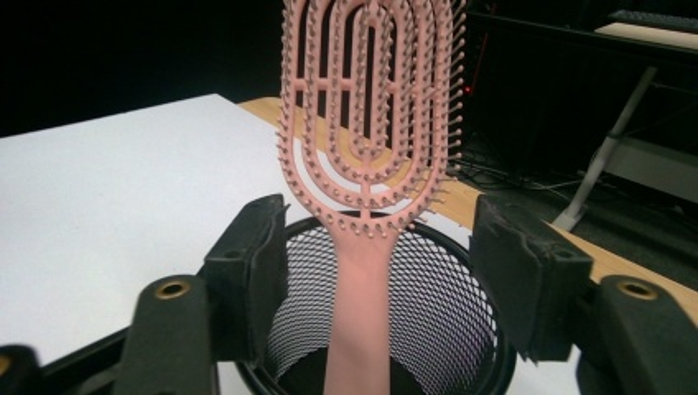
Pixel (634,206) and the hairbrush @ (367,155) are 193.0cm apart.
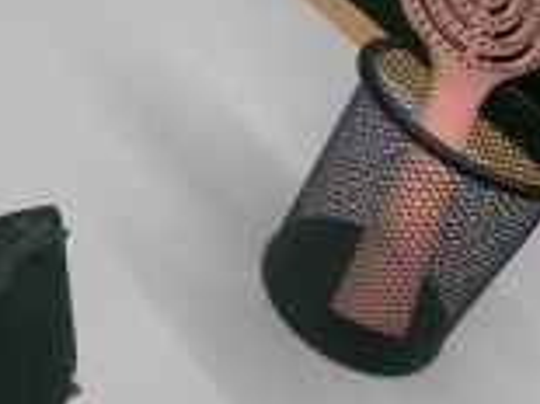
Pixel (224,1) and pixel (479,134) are 24.7cm apart.
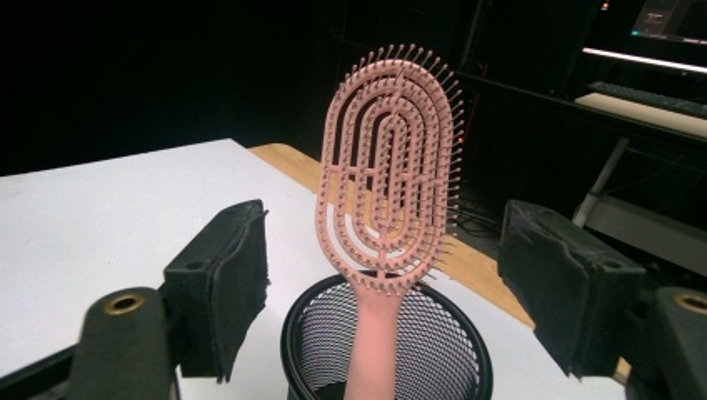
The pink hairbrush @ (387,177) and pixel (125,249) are 25.8cm apart.
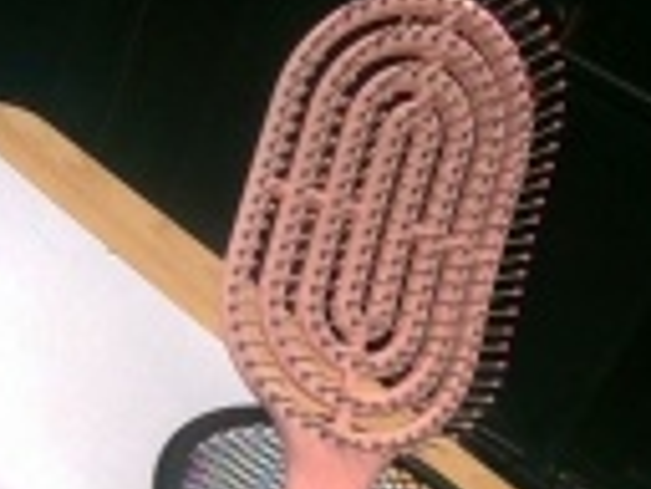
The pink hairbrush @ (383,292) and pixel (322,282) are 1.6cm apart.
